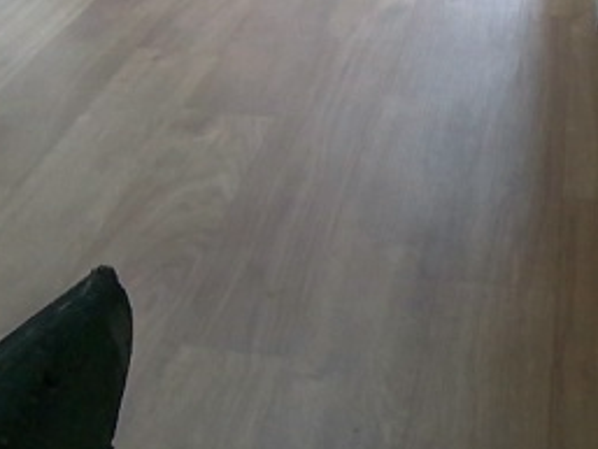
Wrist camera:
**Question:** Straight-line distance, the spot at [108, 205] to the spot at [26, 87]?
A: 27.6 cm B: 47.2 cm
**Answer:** A

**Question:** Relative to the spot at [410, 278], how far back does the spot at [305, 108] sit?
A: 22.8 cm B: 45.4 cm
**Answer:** A

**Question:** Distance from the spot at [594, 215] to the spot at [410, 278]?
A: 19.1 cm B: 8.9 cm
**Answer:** A

